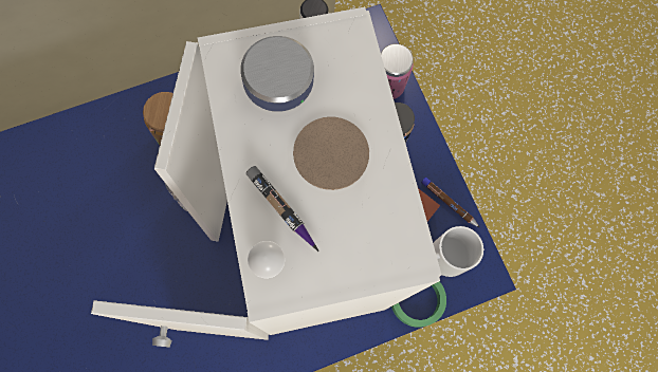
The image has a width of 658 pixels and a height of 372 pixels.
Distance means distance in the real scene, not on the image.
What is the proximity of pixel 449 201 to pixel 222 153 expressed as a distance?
0.585 metres

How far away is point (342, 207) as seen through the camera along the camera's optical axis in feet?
2.235

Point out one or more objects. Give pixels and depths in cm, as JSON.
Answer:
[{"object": "can", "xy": [277, 73], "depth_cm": 68.4}, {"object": "jar", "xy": [397, 67], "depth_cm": 111.1}, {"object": "mug", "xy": [458, 250], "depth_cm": 113.9}, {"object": "marker", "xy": [449, 202], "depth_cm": 115.4}]

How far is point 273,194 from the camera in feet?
2.186

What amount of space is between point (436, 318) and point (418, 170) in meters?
0.285

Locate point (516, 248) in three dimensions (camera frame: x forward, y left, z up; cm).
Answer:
(181.0, -55.7, -18.7)

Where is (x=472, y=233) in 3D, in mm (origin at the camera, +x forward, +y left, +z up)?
(1064, -251, -82)

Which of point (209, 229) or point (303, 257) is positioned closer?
point (303, 257)

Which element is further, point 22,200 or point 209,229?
point 22,200

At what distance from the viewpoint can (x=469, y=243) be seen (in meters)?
1.113

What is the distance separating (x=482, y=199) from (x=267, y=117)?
126.8 centimetres

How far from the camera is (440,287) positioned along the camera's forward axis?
109.9 centimetres

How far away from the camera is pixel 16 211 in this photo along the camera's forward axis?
1125mm

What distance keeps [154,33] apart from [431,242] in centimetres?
106.1

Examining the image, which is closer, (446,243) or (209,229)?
(209,229)

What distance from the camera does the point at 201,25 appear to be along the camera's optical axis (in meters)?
1.519

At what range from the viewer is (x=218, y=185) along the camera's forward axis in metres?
1.028

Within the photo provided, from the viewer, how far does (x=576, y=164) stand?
189.0 cm
